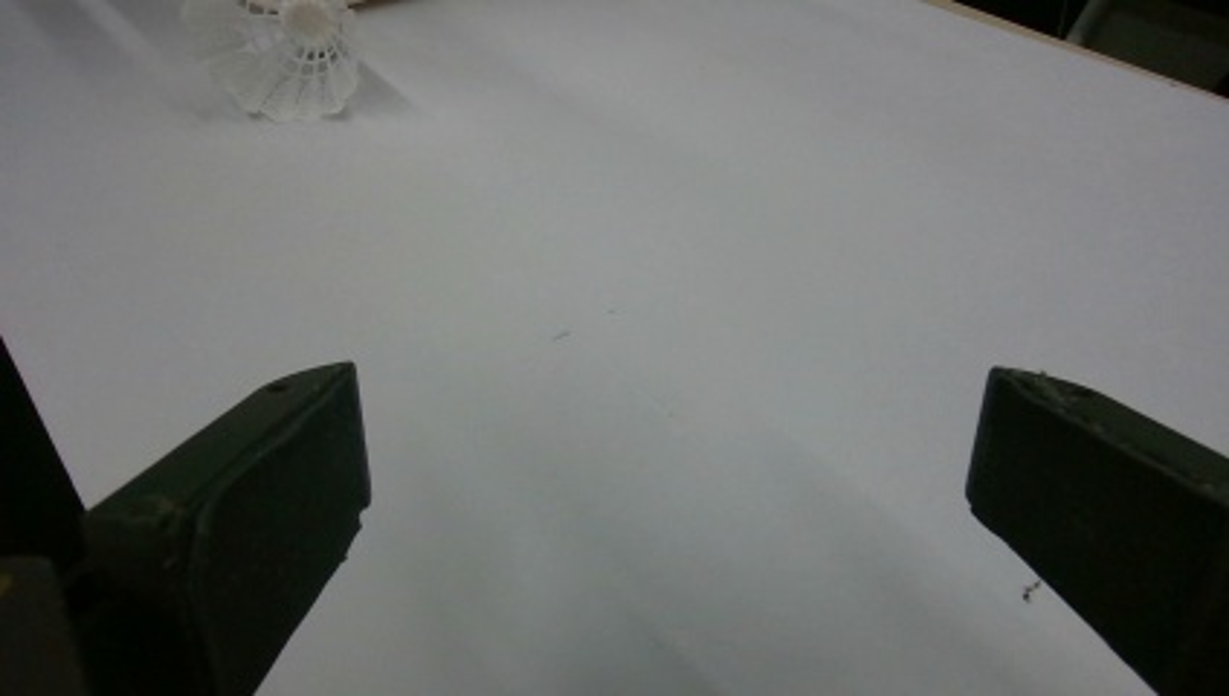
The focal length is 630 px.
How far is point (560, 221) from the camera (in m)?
0.228
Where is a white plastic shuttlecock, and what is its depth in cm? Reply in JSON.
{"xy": [279, 53], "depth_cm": 27.7}
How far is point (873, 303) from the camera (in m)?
0.212
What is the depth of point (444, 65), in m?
0.299
